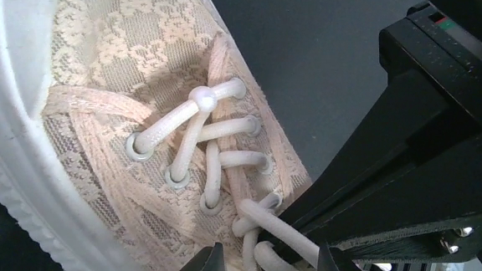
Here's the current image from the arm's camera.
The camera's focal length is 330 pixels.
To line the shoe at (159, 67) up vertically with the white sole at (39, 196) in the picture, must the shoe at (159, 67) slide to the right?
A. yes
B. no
B. no
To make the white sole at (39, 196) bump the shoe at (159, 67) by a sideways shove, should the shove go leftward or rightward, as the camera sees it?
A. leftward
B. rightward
B. rightward
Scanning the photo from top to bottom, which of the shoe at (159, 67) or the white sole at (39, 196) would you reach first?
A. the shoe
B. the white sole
A. the shoe
